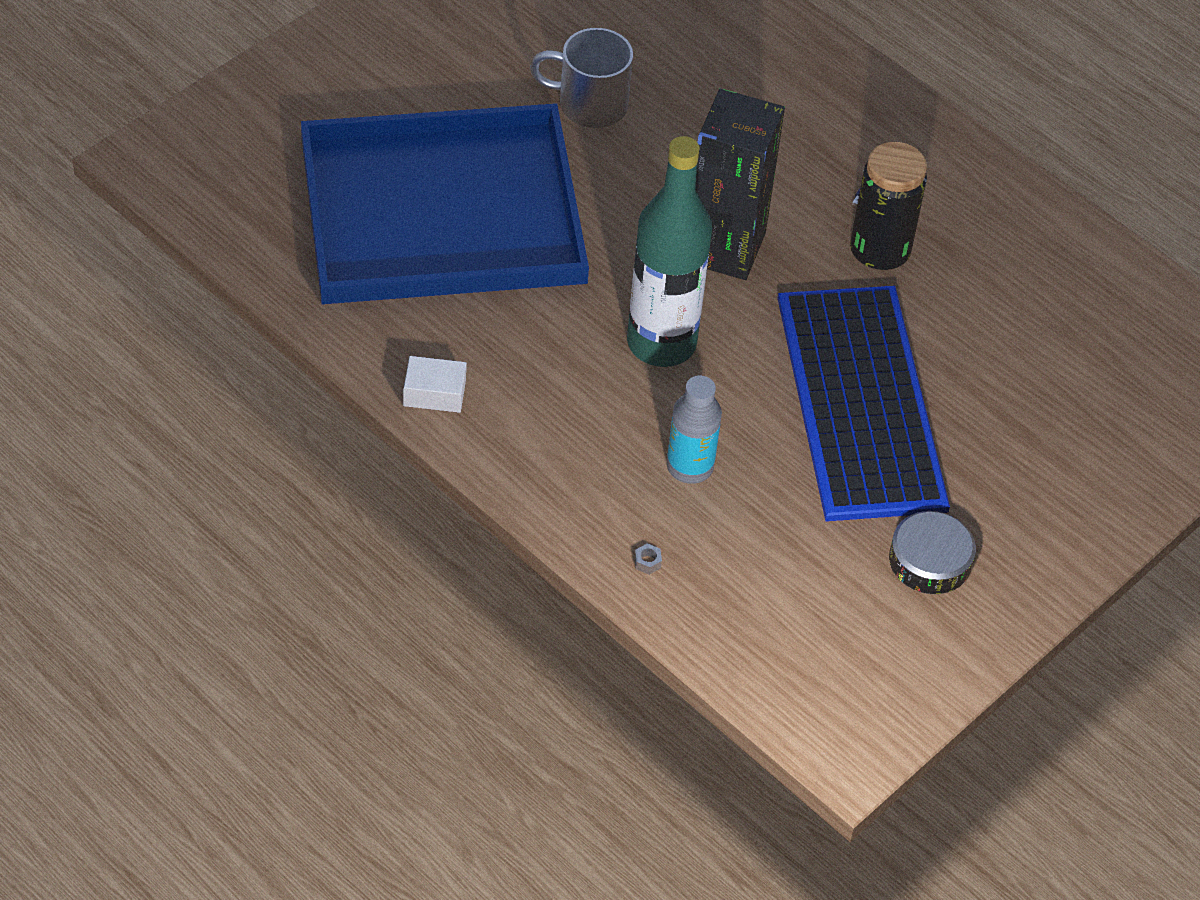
Need to know how much deeper the spot at x=114, y=501 is than the mug at x=591, y=76.
a) 0.49 metres
b) 0.24 metres
c) 0.12 metres
d) 1.02 metres

a

Compare the depth of the keyboard at x=862, y=404 and the spot at x=1076, y=145; which is closer to the camera?
a) the spot at x=1076, y=145
b) the keyboard at x=862, y=404

b

What depth does the camera see the bottle at x=670, y=265 at?
a) 2.99 metres
b) 1.42 metres
c) 0.68 metres

a

